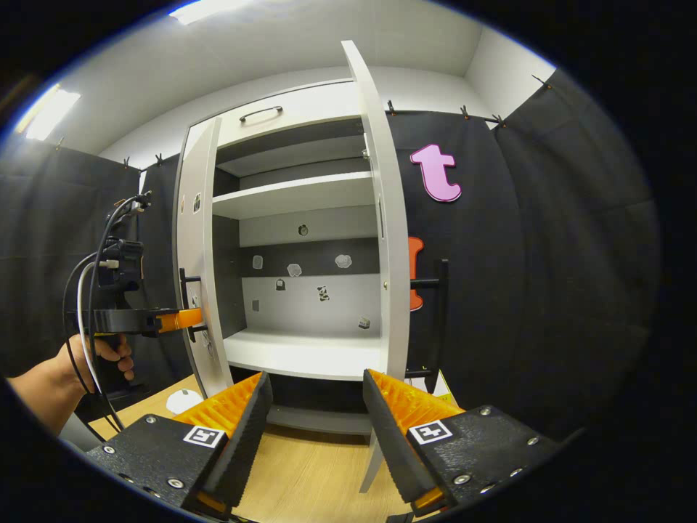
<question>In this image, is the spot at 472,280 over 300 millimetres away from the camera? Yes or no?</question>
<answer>yes</answer>
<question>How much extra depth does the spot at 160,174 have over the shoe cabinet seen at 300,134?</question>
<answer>roughly 451 millimetres</answer>
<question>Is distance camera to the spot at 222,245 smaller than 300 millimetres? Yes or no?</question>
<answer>no</answer>
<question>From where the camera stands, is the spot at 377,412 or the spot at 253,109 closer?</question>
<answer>the spot at 377,412</answer>
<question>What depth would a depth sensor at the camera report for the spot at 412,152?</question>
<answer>roughly 871 millimetres</answer>
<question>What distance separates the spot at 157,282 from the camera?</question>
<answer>roughly 914 millimetres</answer>
